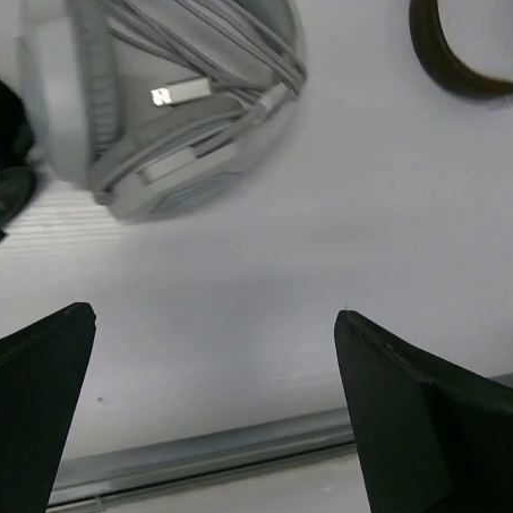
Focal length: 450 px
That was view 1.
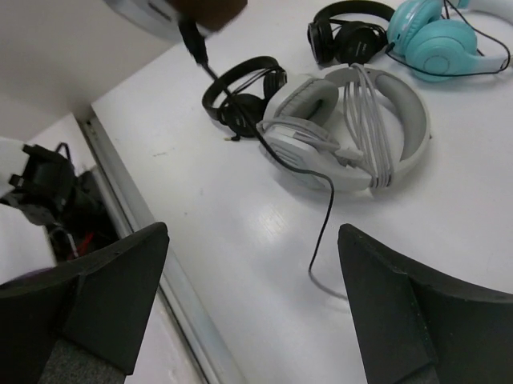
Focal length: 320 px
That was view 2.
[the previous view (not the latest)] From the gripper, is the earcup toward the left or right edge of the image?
Left.

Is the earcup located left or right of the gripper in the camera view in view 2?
Right.

